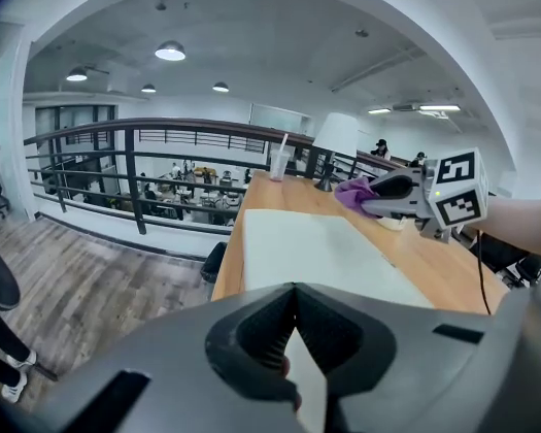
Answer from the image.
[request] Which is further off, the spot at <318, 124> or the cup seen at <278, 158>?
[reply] the spot at <318, 124>
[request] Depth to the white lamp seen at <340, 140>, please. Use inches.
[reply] around 23.1 inches
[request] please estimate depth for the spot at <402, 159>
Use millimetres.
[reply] around 4255 millimetres
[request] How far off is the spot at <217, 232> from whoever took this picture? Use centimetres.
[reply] around 128.2 centimetres
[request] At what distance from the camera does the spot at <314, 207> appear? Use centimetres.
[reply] around 54.2 centimetres
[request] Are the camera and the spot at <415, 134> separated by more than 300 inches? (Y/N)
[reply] N
